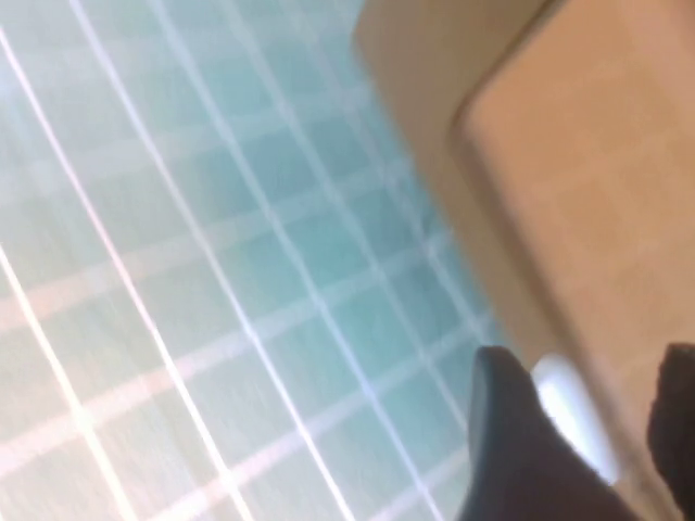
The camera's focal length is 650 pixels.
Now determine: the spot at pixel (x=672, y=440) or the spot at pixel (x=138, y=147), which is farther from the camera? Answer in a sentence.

It would be the spot at pixel (x=138, y=147).

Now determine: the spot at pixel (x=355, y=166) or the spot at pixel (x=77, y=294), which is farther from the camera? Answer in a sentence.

It would be the spot at pixel (x=355, y=166).

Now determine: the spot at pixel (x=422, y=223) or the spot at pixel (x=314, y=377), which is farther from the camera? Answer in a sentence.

It would be the spot at pixel (x=422, y=223).

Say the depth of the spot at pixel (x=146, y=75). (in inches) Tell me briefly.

14.0 in, roughly.

